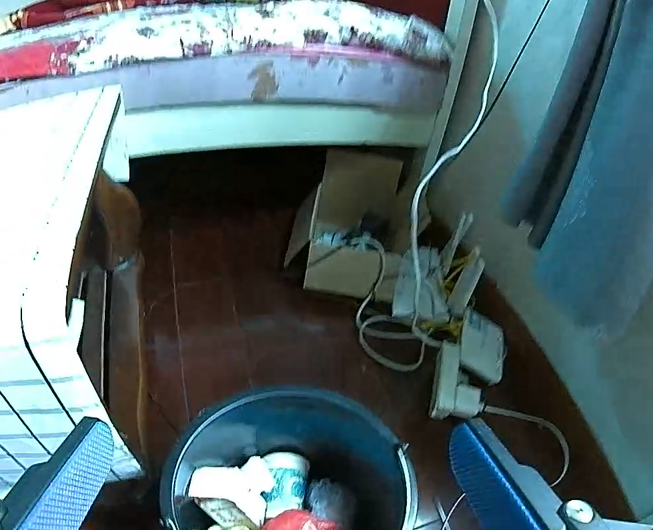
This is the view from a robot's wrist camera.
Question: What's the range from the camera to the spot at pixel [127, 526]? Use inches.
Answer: Roughly 17.7 in.

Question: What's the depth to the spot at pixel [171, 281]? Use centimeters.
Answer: Close to 85.1 cm.

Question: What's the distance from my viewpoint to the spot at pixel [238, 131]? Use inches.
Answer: About 31.0 in from the camera.

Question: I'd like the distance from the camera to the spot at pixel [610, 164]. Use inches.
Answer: Roughly 16.1 in from the viewpoint.

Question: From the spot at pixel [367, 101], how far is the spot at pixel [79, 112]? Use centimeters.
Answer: 57.8 cm

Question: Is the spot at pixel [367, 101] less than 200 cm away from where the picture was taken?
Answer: Yes

